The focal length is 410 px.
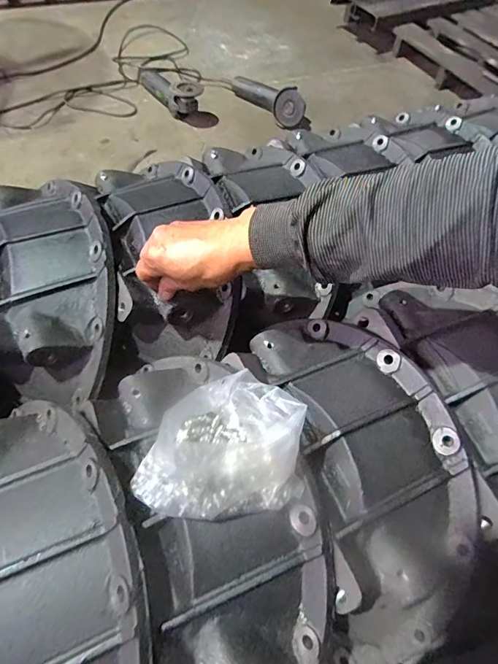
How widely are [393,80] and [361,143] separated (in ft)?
3.24

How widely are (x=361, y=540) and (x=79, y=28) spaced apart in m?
1.82

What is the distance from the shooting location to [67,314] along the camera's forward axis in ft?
1.62

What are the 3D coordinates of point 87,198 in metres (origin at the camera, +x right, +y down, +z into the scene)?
(-0.214, -0.178, 0.545)

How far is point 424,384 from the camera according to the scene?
1.396 feet

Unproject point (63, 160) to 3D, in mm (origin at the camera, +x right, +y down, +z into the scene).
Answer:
(-476, -440, 1057)

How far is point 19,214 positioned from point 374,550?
1.878 ft

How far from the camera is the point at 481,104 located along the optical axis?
2.494 feet

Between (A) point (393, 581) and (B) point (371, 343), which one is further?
(B) point (371, 343)

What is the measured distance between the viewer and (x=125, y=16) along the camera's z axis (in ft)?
4.88

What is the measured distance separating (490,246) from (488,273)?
2.6 cm

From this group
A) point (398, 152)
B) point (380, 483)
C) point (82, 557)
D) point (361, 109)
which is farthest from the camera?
point (361, 109)

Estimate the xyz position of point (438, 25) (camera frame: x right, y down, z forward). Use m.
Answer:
(0.654, -1.057, 1.418)

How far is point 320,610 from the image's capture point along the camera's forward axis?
347 mm

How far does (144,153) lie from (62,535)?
1032 millimetres

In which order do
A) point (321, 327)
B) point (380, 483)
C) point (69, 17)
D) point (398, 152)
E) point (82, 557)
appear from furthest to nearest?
point (69, 17) > point (398, 152) > point (321, 327) > point (380, 483) > point (82, 557)

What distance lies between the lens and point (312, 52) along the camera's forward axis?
4.877ft

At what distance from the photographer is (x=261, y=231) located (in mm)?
371

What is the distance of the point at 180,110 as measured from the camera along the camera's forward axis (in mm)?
1156

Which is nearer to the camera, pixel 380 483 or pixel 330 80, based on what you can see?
pixel 380 483

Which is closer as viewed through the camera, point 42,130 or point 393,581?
point 393,581

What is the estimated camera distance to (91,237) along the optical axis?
0.52 meters

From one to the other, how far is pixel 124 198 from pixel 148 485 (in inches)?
15.50
